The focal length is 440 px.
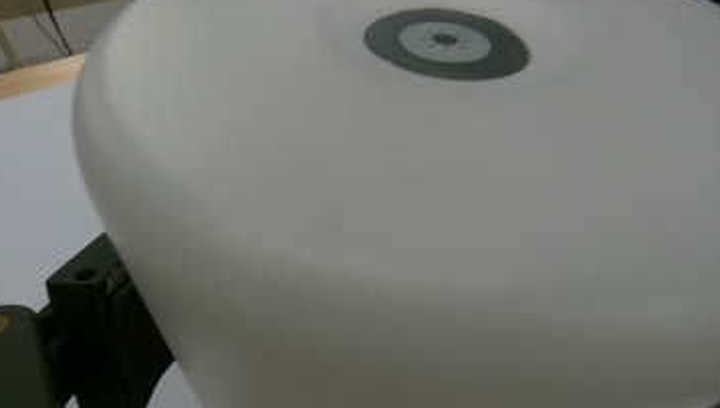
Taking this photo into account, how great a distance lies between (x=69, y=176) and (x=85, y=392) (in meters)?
0.191

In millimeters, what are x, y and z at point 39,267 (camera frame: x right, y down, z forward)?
(-138, 27, 184)

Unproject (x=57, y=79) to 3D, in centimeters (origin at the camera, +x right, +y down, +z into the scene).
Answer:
(-22.9, -9.4, 32.3)

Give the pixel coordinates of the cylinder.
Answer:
(448, 209)

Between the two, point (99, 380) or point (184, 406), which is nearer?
point (99, 380)

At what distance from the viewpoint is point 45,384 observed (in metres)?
0.055

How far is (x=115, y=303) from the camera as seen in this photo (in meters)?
0.069

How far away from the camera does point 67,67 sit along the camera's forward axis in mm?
341

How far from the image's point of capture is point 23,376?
0.056 m

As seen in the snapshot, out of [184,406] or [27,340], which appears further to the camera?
[184,406]

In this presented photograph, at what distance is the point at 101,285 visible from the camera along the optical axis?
0.068 meters

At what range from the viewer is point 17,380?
0.055 meters

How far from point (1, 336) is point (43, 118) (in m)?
0.255

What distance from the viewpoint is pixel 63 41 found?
127.4 centimetres

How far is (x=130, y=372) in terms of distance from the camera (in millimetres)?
73
